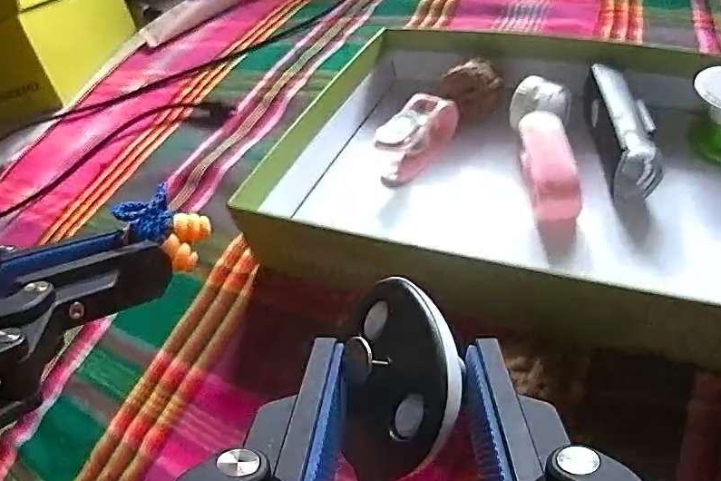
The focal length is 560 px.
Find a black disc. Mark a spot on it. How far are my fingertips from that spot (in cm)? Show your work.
Where the fingertips would meet: at (404, 367), depth ≈ 12.9 cm
Black disc: at (401, 393), depth ≈ 10.7 cm
Forward = object depth - fingertip depth = 10.7 - 12.9 = -2.2 cm
Right of the fingertips ≈ -0.1 cm
Down from the fingertips ≈ -0.1 cm
Straight-line distance = √(forward² + right² + down²) = √((-2.2)² + (-0.1)² + (-0.1)²) = 2.2 cm
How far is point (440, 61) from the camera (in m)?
0.293
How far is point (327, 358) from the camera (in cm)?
11.0
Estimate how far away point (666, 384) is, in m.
0.159
